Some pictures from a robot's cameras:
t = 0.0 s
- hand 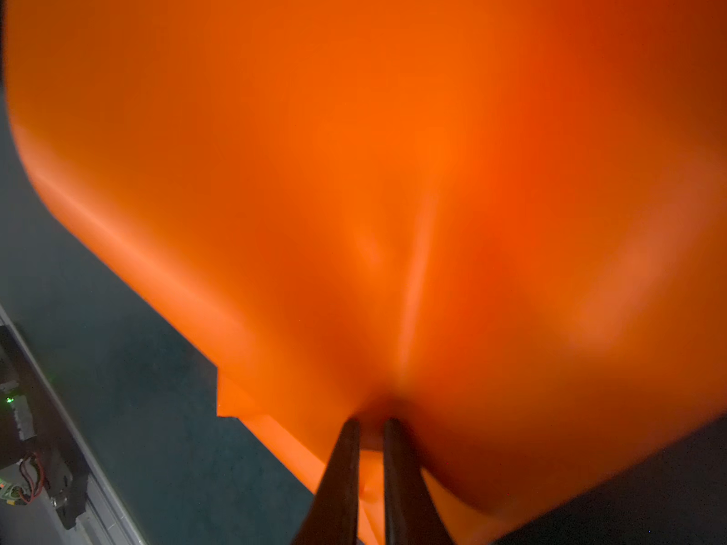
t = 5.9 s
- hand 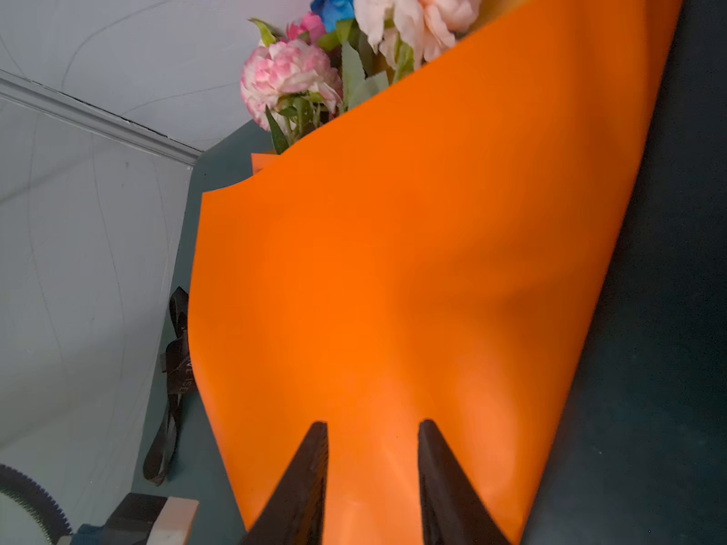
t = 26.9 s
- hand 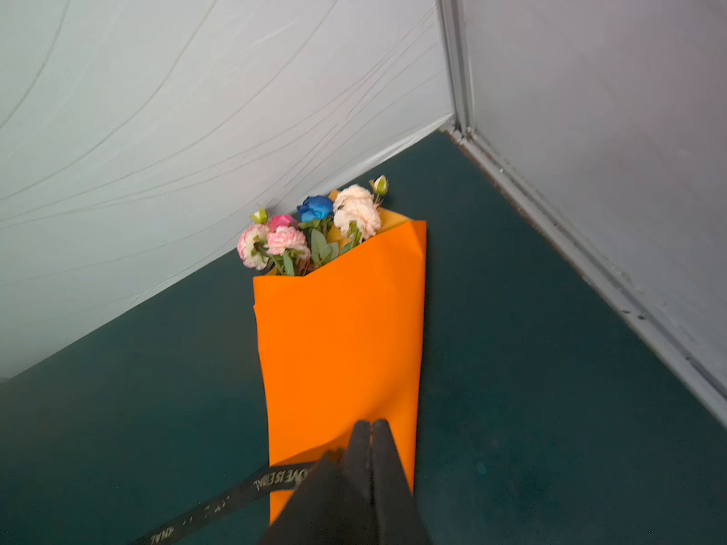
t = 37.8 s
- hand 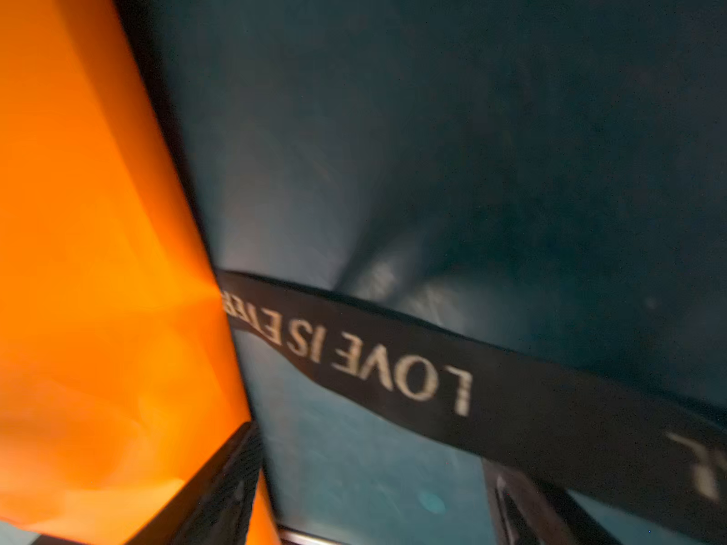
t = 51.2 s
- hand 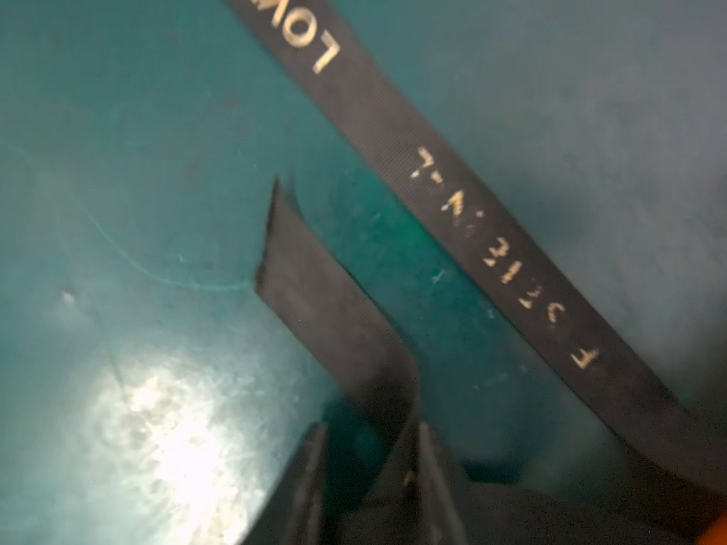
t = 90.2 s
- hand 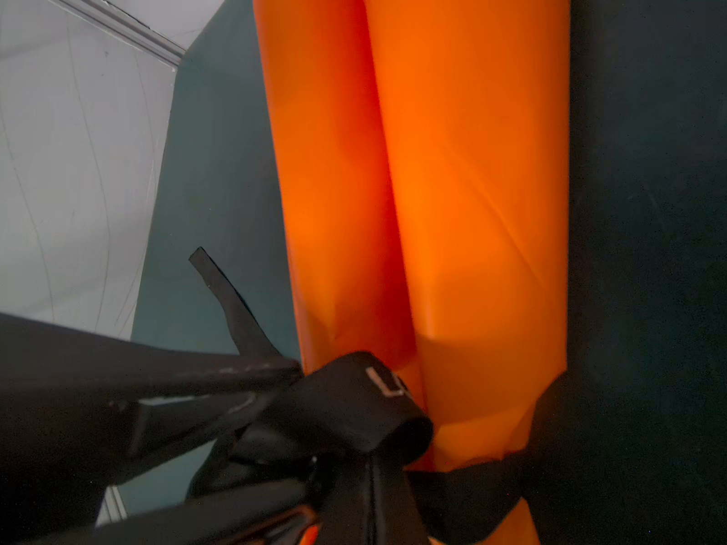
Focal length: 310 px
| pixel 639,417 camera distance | 9.8 cm |
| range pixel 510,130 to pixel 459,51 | 2.5 cm |
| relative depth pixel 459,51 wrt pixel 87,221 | -46.0 cm |
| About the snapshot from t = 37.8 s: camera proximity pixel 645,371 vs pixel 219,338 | pixel 645,371 |
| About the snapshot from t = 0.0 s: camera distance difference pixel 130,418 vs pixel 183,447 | 3.1 cm |
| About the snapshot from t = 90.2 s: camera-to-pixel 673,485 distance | 9.1 cm |
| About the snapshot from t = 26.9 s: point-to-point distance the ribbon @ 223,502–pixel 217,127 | 51.8 cm |
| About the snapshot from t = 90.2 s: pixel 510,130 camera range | 8.4 cm |
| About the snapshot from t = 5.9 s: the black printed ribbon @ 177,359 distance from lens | 44.5 cm |
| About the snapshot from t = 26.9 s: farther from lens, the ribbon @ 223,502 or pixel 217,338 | pixel 217,338 |
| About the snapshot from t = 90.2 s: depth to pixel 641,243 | 10.3 cm |
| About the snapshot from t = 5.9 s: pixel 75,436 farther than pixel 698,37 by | 43.7 cm |
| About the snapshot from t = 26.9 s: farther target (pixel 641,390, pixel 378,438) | pixel 641,390 |
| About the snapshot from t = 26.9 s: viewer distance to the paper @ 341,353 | 41.6 cm |
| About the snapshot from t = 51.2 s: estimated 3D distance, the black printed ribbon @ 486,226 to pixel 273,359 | 8.6 cm |
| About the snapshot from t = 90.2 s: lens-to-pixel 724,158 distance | 9.2 cm |
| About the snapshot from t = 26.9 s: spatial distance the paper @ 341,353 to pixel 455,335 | 15.3 cm |
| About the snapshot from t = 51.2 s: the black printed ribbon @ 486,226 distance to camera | 11.1 cm |
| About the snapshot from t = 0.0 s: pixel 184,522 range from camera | 18.0 cm |
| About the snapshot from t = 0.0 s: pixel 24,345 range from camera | 30.1 cm |
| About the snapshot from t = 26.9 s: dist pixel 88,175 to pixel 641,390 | 78.5 cm |
